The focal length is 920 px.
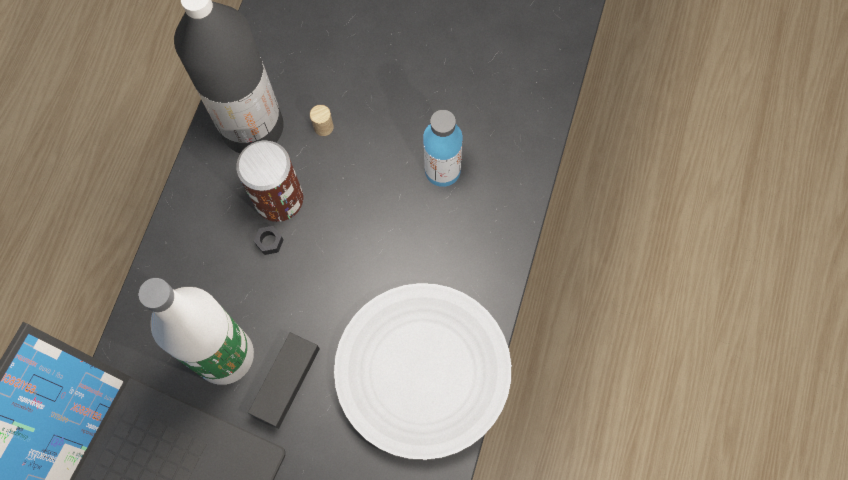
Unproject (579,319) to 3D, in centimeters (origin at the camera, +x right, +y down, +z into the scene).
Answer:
(32.5, 16.6, 192.2)

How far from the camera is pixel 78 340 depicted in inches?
75.82

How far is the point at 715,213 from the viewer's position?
1992 millimetres

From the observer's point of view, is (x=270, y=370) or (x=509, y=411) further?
(x=509, y=411)

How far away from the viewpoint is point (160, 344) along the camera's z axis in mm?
980

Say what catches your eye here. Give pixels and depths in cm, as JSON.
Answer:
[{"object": "block", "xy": [284, 380], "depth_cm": 113.4}, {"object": "cylinder", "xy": [321, 120], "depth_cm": 122.5}]

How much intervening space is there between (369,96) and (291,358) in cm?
38.5

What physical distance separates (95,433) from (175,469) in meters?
0.109

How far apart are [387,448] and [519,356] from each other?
2.715 feet

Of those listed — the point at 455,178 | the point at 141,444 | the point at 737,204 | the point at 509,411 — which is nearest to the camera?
the point at 141,444

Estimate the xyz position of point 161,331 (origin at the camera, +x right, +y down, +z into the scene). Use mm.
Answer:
(-273, 95, 958)

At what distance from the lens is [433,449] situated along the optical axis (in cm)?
111.0

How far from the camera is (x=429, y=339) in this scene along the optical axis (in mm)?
1168

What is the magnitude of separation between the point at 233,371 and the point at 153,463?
148 mm

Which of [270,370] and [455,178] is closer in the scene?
[270,370]

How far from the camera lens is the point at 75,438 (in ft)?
3.583

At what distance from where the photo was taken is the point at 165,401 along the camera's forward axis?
1.140 metres

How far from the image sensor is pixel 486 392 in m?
1.137
